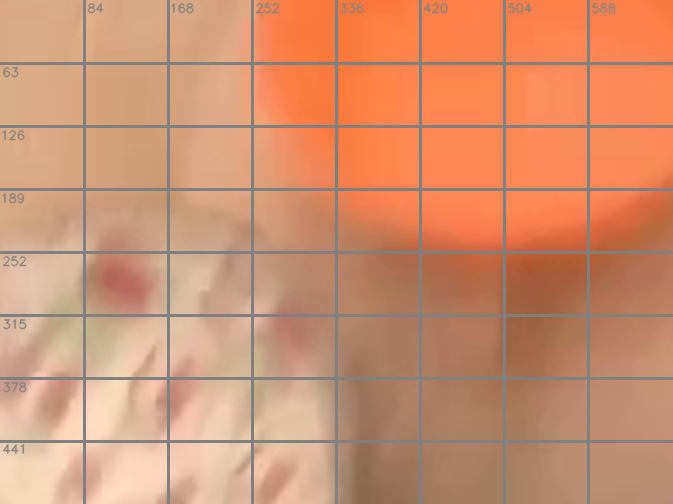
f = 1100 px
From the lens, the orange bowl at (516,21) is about twelve inches away.
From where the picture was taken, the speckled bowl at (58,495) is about ten inches away.
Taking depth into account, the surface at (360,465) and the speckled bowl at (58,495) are three inches apart.
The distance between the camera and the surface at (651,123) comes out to eleven inches.
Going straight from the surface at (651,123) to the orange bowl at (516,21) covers two inches.
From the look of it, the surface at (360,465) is ten inches from the camera.
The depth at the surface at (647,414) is ten inches.
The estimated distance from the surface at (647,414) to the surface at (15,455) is six inches.
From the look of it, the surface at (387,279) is eleven inches from the camera.
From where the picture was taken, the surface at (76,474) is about ten inches away.
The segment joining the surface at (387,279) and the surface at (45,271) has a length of three inches.
